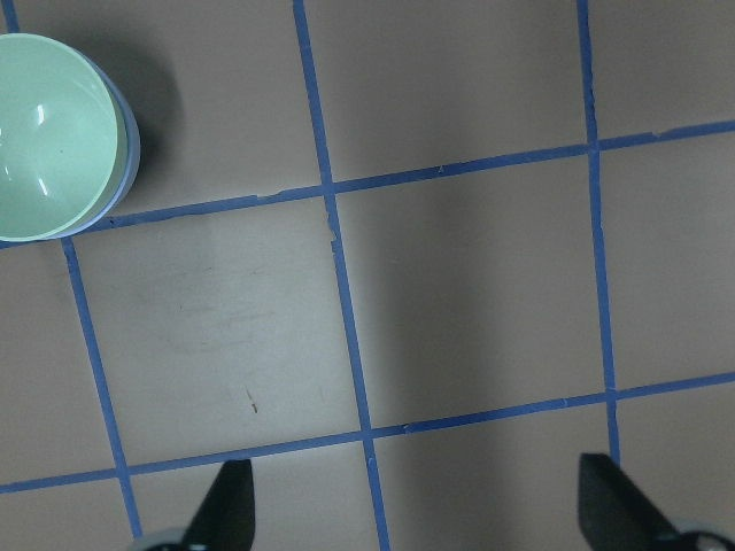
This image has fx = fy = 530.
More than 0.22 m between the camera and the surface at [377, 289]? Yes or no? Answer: Yes.
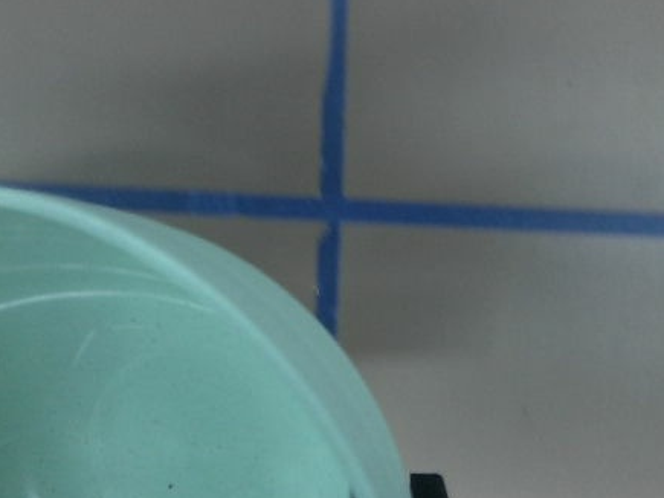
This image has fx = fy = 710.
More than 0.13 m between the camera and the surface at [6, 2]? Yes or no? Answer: Yes.
